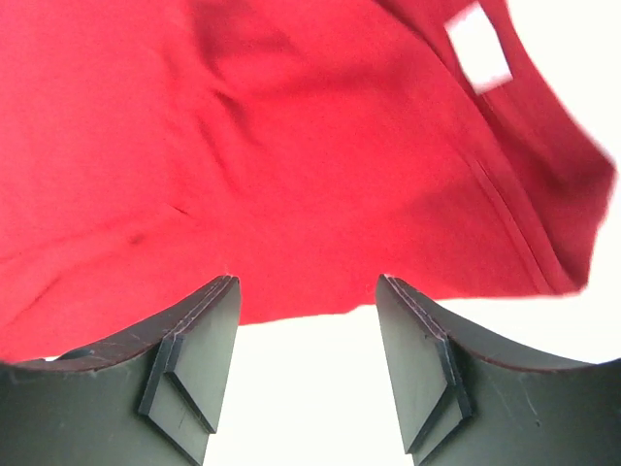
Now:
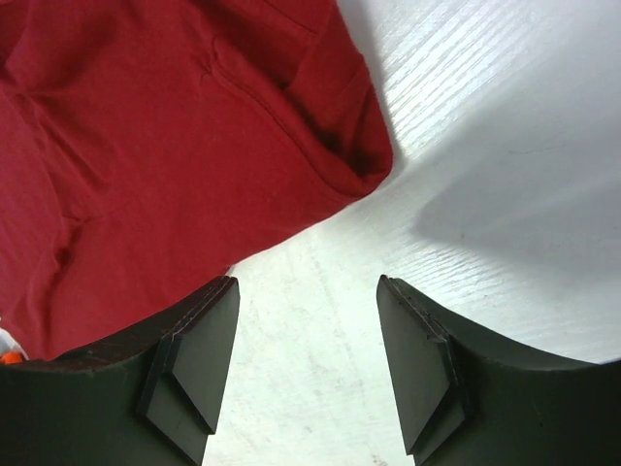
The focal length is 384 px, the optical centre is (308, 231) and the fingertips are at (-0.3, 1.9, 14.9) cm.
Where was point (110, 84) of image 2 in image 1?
[319, 117]
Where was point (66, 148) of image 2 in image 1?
[214, 145]
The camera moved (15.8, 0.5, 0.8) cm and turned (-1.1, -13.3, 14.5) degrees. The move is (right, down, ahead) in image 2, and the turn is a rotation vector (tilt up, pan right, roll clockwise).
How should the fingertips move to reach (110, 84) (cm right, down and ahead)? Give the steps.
Match in image 1: (319, 117)
Lens distortion: small
Corrected for the turn = (319, 117) rotated by (1.1, 13.3, -14.5) degrees = (378, 95)
Parallax in x = 378 - 110 = 268 px
Pixels from centre = 378 - 308 = 70 px
Depth = (focal length × move right - pixels from centre × move ahead) / parallax = (384 × 15.8 - 70 × 0.8) / 268 = (6067.2 - 56) / 268 = 6011.2 / 268 = 22.4 cm
Right of the camera ≈ -11.7 cm
Down from the camera ≈ -8.7 cm
Offset = (right, down, depth) - fingertips = (-11.7, -8.7, 22.4) - (-0.3, 1.9, 14.9) = (-11.4, -10.6, 7.5) cm
Would closing now pinch that exact spot? no
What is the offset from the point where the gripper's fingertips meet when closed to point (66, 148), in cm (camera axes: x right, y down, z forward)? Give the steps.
Match in image 1: (214, 145)
Lens distortion: small
Corrected for the turn = (214, 145) rotated by (1.1, 13.3, -14.5) degrees = (285, 155)
Parallax in x = 285 - 66 = 219 px
Pixels from centre = 285 - 308 = -23 px
Depth = (focal length × move right - pixels from centre × move ahead) / parallax = (384 × 15.8 - (-23) × 0.8) / 219 = (6067.2 - (-18.4)) / 219 = 6085.6 / 219 = 27.8 cm
Right of the camera ≈ -17.8 cm
Down from the camera ≈ -6.1 cm
Offset = (right, down, depth) - fingertips = (-17.8, -6.1, 27.8) - (-0.3, 1.9, 14.9) = (-17.5, -8.0, 12.9) cm
Would closing now pinch that exact spot? no
